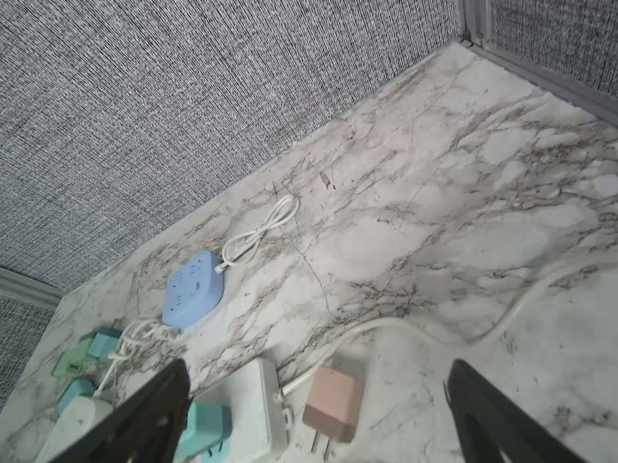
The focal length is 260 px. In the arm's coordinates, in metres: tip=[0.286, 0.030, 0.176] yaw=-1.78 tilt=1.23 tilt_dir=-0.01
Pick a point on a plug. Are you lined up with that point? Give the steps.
Plug: at (335, 398)
Going straight down, the gripper lands at: (427, 430)
Offset right in the image ≈ -0.067 m
Offset up in the image ≈ 0.021 m
Image right, in the arm's axes = (cos(yaw), sin(yaw)) = (cos(-1.78), sin(-1.78)) = (-0.208, -0.978)
Image up, in the arm's axes = (-sin(yaw), cos(yaw)) = (0.978, -0.208)
Move = offset right × image right + offset up × image up = -0.067 × (-0.208, -0.978) + 0.021 × (0.978, -0.208) = (0.034, 0.061) m
Target = tip + move = (0.286, 0.030) + (0.034, 0.061) = (0.320, 0.091) m
Distance to move = √(0.034² + 0.061²) = 0.070 m
Lined up (within 0.02 m)? 0.070 ≥ 0.02, so no
